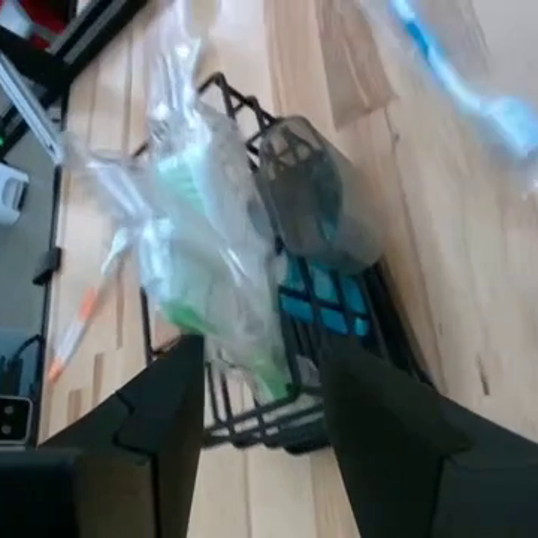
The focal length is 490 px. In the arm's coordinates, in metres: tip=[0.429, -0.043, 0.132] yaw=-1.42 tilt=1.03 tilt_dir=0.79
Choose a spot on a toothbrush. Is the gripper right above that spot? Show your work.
Toothbrush: pixel (507, 114)
Where the gripper would land: (482, 407)
Offset right in the picture ≈ 0.038 m
Offset up in the picture ≈ 0.128 m
Picture right, in the arm's axes = (cos(yaw), sin(yaw)) = (cos(-1.42), sin(-1.42)) = (0.150, -0.989)
Picture up, in the arm's axes = (-sin(yaw), cos(yaw)) = (0.989, 0.150)
Move = offset right × picture right + offset up × picture up = 0.038 × (0.150, -0.989) + 0.128 × (0.989, 0.150) = (0.132, -0.018) m
New position = tip + move = (0.429, -0.043) + (0.132, -0.018) = (0.561, -0.061) m
Distance to move = √(0.132² + (-0.018)²) = 0.133 m
Lined up (within 0.02 m)? 0.133 ≥ 0.02, so no
